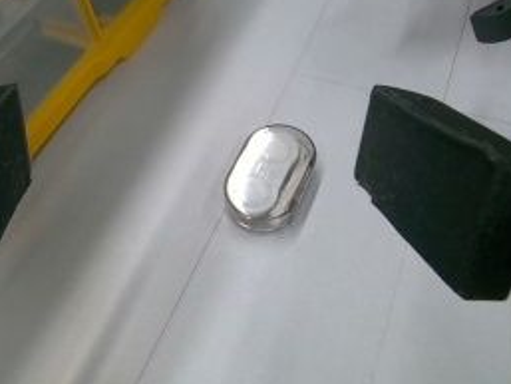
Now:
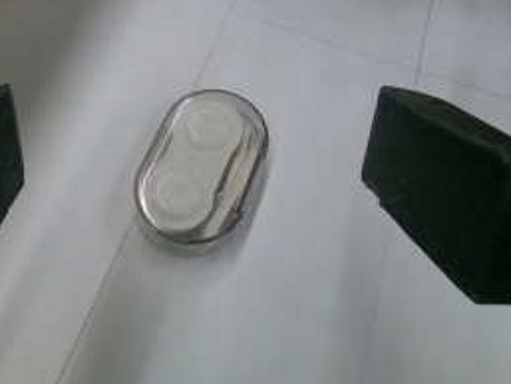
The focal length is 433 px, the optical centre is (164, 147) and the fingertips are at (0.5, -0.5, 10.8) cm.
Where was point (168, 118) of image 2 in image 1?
[246, 143]
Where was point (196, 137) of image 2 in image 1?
[266, 155]
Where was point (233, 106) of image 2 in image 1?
[292, 135]
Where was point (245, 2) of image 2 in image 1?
[305, 66]
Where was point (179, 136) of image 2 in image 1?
[254, 154]
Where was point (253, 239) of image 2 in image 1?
[308, 225]
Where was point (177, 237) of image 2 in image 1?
[253, 217]
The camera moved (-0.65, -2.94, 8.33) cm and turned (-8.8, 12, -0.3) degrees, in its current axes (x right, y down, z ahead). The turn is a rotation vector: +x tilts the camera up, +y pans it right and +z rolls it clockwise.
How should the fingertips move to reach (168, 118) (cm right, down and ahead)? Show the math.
Match in image 1: (246, 143)
Lens distortion: small
Without the rotation = (246, 143) rotated by (8.8, -12, 0.3) degrees = (155, 76)
Parallax in y = 76 − 118 = -42 px
Pixels from centre = 76 − 147 = -71 px
Depth = (focal length × move down − pixels from centre × move ahead) / parallax = (433 × (-2.94) − (-71) × 8.33) / (-42) = (-1273.02 − (-591.43)) / (-42) = -681.59 / (-42) = 16.2 cm
Right of the camera = (x − centre x) × depth / focal length = (168 − 164) × 16.2 / 433 = 0.1 cm
Down from the camera = (y − centre y) × depth / focal length = (118 − 147) × 16.2 / 433 = -1.1 cm
Offset = (right, down, depth) − fingertips = (0.1, -1.1, 16.2) − (0.5, -0.5, 10.8) = (-0.4, -0.6, 5.4) cm
If I closed now, would that point be between the fingertips? no
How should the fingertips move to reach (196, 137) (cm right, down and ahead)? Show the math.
Match in image 1: (266, 155)
Lens distortion: small
Without the rotation = (266, 155) rotated by (8.8, -12, 0.3) degrees = (174, 89)
Parallax in y = 89 − 137 = -48 px
Pixels from centre = 89 − 147 = -58 px
Depth = (focal length × move down − pixels from centre × move ahead) / parallax = (433 × (-2.94) − (-58) × 8.33) / (-48) = (-1273.02 − (-483.14)) / (-48) = -789.88 / (-48) = 16.5 cm
Right of the camera = (x − centre x) × depth / focal length = (196 − 164) × 16.5 / 433 = 1.2 cm
Down from the camera = (y − centre y) × depth / focal length = (137 − 147) × 16.5 / 433 = -0.4 cm
Offset = (right, down, depth) − fingertips = (1.2, -0.4, 16.5) − (0.5, -0.5, 10.8) = (0.7, 0.1, 5.7) cm
If I closed now, would that point be between the fingertips? no
